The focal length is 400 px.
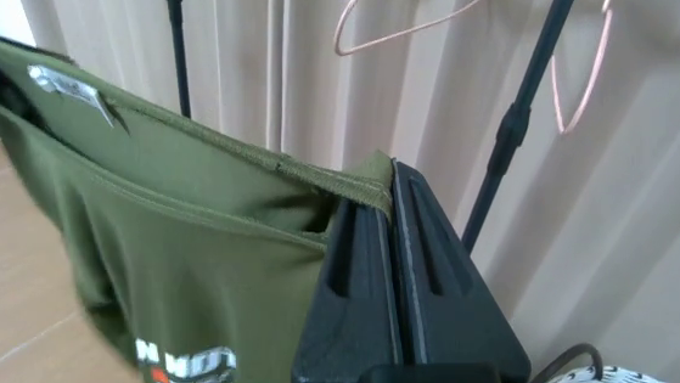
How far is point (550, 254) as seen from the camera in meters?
0.743

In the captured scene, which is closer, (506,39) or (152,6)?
(506,39)

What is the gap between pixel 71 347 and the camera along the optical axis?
3.231 ft

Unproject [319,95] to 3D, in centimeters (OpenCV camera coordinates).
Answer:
(-4.3, -20.6, 85.2)

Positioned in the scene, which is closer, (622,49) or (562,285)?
(622,49)

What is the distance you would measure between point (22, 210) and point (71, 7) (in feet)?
2.246

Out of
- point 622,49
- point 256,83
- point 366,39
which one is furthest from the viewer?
point 256,83

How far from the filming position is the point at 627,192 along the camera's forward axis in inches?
24.24

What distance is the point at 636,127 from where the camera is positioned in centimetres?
56.3

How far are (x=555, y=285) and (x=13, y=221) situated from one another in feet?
5.115

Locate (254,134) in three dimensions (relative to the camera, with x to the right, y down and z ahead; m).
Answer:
(-0.211, -0.143, 0.999)

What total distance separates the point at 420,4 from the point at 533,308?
2.166ft

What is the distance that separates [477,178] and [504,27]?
0.274 meters

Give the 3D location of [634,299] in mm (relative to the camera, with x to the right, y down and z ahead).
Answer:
(549, 202, 707)

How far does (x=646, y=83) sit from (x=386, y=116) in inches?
16.46

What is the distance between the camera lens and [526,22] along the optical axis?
574 mm

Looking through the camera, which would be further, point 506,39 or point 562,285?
point 562,285

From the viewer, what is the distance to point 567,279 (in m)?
0.756

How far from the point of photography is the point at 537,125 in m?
0.640

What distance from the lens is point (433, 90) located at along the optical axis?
0.722 meters

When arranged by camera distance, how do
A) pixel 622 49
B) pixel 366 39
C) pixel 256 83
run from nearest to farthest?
1. pixel 622 49
2. pixel 366 39
3. pixel 256 83

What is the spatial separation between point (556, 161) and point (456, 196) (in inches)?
8.00

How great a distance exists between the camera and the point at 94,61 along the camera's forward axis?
1.172 meters
